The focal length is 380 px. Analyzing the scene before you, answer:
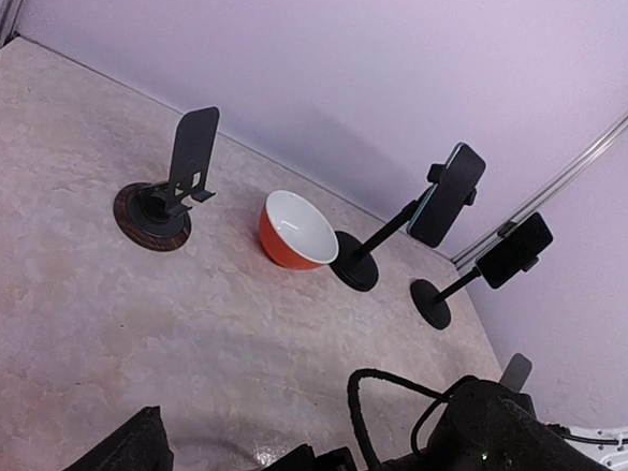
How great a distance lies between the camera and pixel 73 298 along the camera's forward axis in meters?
0.27

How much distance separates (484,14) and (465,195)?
1.142ft

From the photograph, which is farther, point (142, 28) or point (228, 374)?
point (142, 28)

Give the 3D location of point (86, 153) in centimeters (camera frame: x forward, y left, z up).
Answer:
(37.9, 26.4, 9.5)

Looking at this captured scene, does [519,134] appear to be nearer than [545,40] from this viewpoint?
No

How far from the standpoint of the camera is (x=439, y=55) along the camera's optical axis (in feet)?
1.96

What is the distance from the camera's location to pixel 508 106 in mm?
696

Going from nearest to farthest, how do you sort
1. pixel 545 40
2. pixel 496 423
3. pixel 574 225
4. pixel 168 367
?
pixel 496 423
pixel 168 367
pixel 545 40
pixel 574 225

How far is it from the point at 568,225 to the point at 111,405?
1024 mm

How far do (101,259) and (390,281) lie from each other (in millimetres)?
497

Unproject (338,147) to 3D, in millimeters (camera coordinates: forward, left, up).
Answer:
(711, -47, 168)

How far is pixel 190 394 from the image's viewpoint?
11.66 inches

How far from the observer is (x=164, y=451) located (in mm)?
91

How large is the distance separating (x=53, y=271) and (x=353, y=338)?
0.38 meters

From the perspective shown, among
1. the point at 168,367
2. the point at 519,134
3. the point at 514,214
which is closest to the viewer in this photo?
the point at 168,367

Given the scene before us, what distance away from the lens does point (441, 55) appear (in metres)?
0.60

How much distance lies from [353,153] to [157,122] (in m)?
0.38

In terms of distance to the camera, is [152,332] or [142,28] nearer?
[152,332]

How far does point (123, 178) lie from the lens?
39.9 centimetres

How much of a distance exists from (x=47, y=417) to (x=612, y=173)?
3.803ft

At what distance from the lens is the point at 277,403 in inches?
13.75

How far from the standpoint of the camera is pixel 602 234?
0.75 metres

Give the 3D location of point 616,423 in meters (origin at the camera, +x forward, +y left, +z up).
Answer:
(0.569, -0.661, -0.409)
